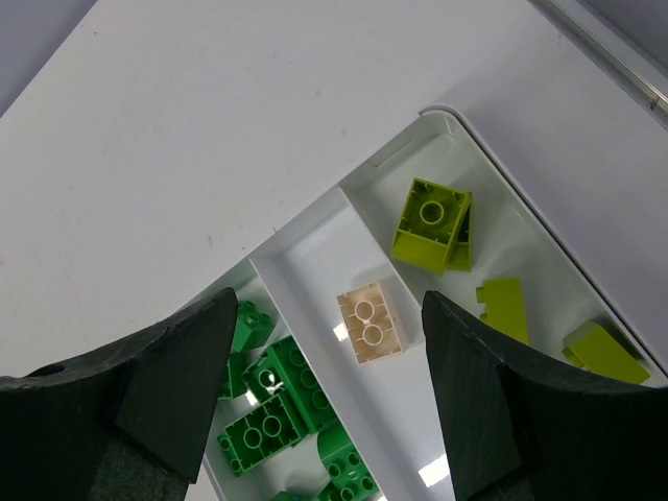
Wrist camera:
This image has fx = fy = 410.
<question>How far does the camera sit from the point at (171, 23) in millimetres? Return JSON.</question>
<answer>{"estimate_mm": 377}</answer>
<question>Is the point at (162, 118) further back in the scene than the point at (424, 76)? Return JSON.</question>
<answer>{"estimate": true}</answer>
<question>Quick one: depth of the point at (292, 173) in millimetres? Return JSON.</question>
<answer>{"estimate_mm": 318}</answer>
